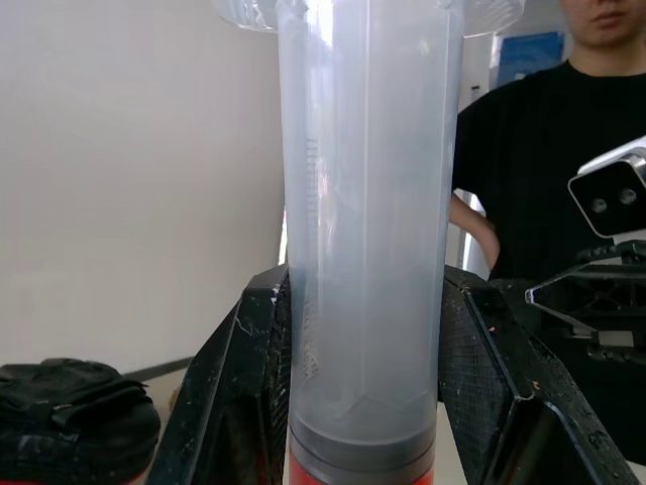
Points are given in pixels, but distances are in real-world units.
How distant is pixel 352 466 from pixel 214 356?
0.043m

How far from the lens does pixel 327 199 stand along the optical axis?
79 millimetres

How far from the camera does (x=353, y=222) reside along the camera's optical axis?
7.8 centimetres

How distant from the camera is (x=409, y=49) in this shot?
0.235 feet

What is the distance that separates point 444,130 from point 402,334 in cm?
4.2

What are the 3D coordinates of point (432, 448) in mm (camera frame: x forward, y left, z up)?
(93, -26, -48)

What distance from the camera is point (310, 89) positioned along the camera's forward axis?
0.077 meters

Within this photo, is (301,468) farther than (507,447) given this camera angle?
Yes

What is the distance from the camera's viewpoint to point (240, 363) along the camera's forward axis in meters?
0.063

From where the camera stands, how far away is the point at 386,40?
0.071 metres

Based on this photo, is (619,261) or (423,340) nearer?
(423,340)

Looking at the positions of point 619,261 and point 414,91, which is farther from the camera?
point 619,261

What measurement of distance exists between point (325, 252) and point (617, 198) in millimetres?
222

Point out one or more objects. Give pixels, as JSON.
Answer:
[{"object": "black shirt", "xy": [545, 171]}]

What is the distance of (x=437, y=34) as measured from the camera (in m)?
0.072

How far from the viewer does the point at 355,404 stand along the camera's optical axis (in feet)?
0.273

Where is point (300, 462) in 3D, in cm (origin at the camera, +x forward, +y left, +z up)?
(9.2, 0.5, -5.1)

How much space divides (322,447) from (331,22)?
8.7 centimetres
